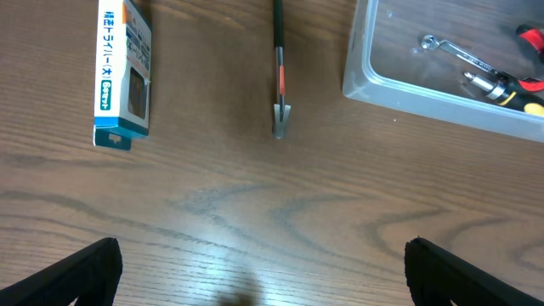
| point 189,234 distance from point 478,56 (inches) | 16.9 |
| Euclidean point 125,14–point 502,151 (inches) | 18.2 |
| viewer distance to point 237,157 (inches) | 12.8 |
| point 125,14 depth (inches) | 9.9 |
| point 189,234 depth from viewpoint (inches) | 12.4 |
| point 502,151 depth (from camera) (inches) | 13.9 |
| depth at point 478,56 (inches) | 14.2 |
